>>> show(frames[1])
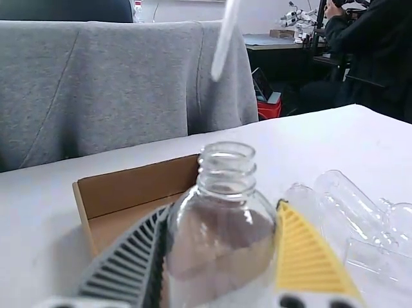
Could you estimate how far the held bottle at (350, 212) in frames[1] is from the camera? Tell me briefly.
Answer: 0.340 m or so.
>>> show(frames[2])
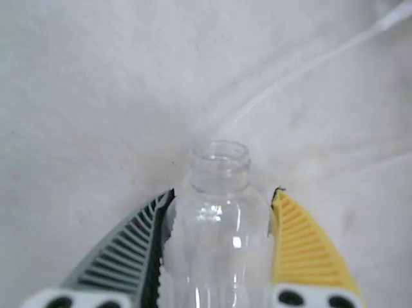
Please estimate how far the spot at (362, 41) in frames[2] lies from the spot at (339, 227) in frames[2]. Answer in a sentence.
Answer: They're about 0.085 m apart.
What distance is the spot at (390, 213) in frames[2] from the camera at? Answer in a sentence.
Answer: It's about 0.139 m away.
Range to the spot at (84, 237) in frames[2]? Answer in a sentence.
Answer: It's about 0.148 m away.
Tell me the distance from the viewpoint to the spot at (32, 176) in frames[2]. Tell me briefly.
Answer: 0.142 m, roughly.
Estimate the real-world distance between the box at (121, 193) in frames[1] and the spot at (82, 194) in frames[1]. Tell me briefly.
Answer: Roughly 0.042 m in a straight line.
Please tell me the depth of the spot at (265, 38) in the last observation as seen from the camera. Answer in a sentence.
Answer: Its depth is about 0.124 m.
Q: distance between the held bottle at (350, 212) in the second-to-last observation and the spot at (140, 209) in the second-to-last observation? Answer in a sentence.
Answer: They're about 0.246 m apart.
